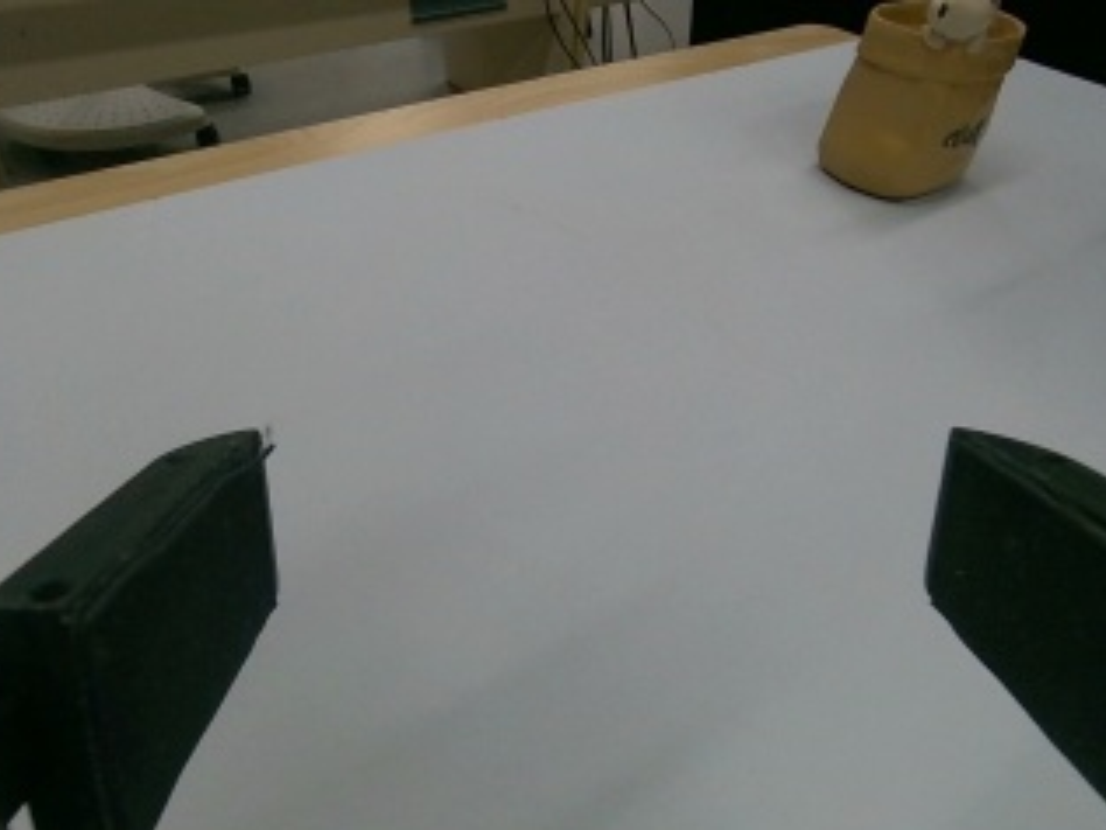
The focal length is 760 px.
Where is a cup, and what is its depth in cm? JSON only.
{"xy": [915, 96], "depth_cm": 35.9}
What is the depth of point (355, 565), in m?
0.221
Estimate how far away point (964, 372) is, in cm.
29.1
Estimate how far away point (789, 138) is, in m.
0.447
